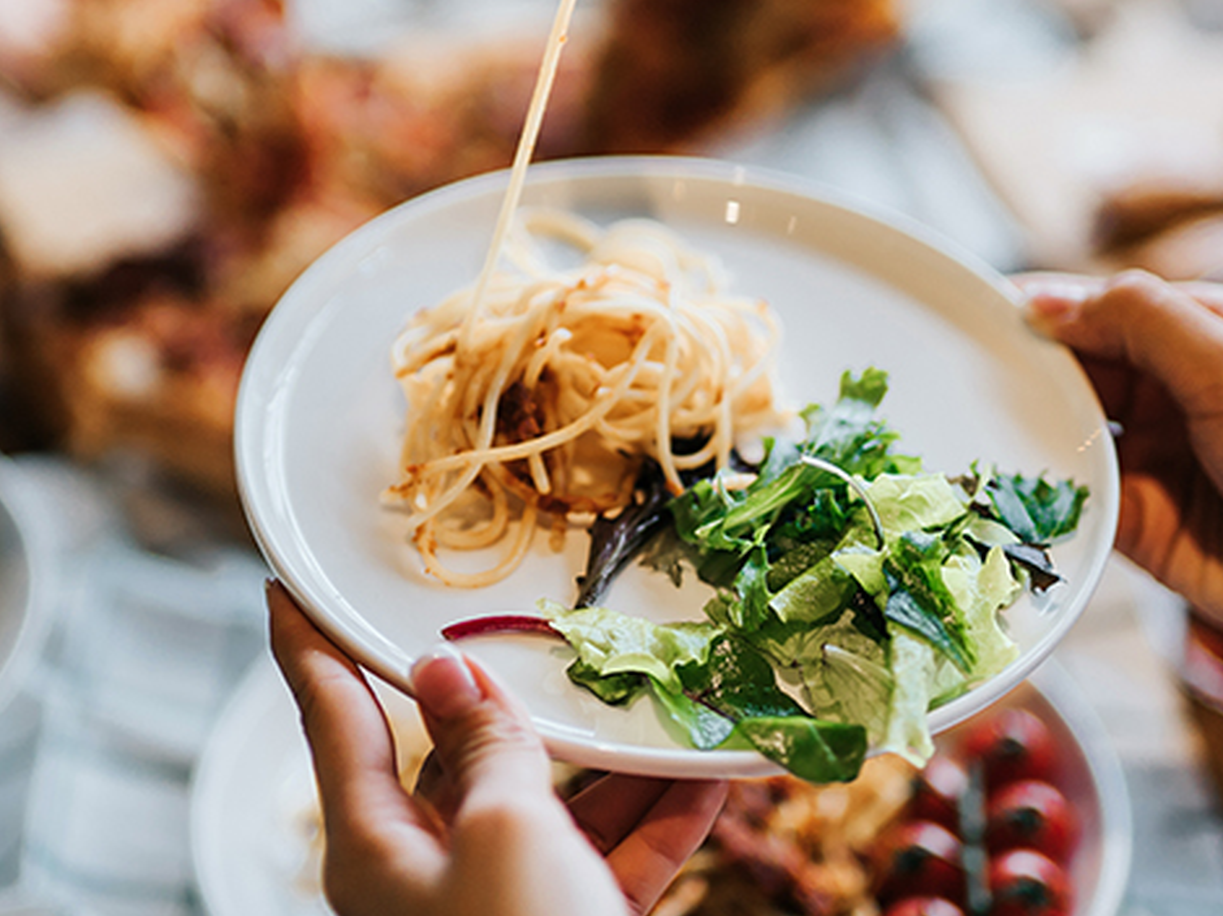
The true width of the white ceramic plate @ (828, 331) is 18.9cm.
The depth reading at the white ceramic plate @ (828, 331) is 41.9cm.
